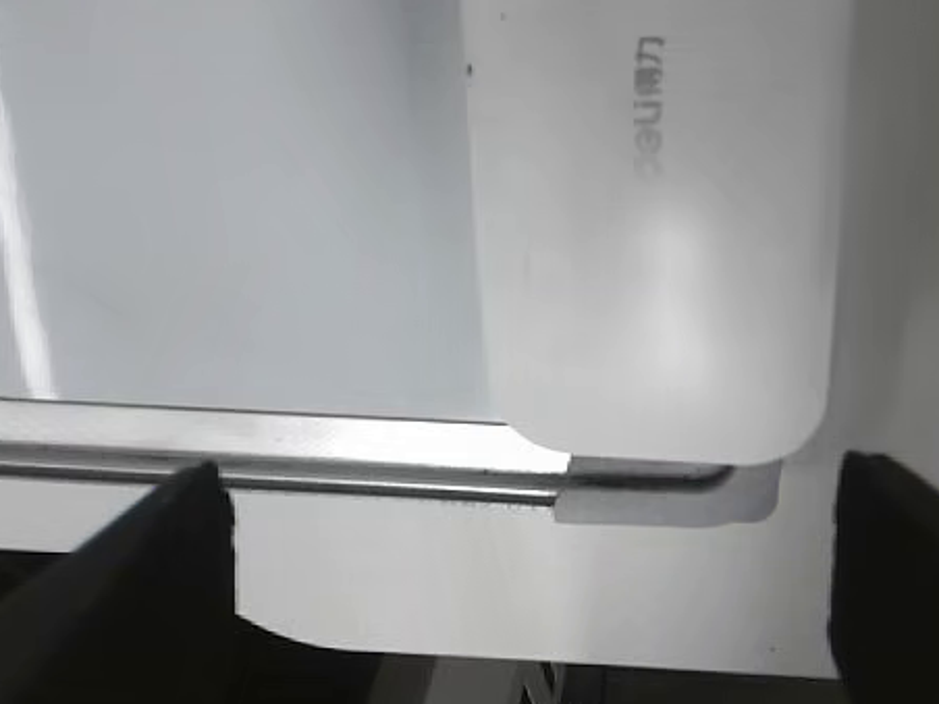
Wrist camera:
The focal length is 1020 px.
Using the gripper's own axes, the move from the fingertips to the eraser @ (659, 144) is 23 mm right, 29 mm up and 67 mm forward.
